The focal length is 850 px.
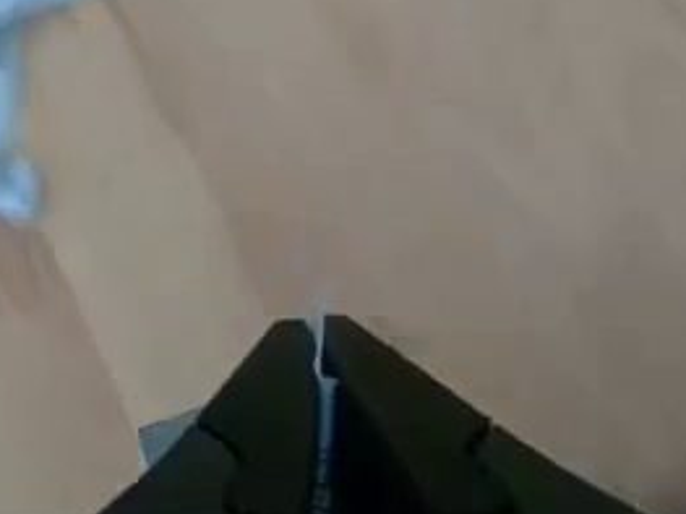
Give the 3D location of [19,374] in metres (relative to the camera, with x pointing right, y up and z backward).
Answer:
(-0.089, -0.032, -0.225)

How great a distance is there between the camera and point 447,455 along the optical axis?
0.071 metres

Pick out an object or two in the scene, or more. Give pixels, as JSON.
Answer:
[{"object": "packet", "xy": [165, 437]}]

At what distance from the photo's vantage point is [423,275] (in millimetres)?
212

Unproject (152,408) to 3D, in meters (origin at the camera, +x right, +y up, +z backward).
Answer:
(-0.051, -0.040, -0.221)

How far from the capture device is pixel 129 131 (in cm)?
21.9

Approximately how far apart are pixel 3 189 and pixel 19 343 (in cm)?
4.3

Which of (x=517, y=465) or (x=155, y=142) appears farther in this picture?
(x=155, y=142)

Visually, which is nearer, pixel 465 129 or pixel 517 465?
pixel 517 465

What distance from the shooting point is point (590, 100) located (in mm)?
206

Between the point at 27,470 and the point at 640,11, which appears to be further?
the point at 27,470

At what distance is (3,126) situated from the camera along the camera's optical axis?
0.726 feet

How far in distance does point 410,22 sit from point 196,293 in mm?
87

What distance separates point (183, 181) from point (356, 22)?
0.060m

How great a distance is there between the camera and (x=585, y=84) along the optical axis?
20.6 cm

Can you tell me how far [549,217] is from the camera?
0.209 m

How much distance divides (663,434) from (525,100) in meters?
0.083

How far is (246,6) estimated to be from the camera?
0.214 meters
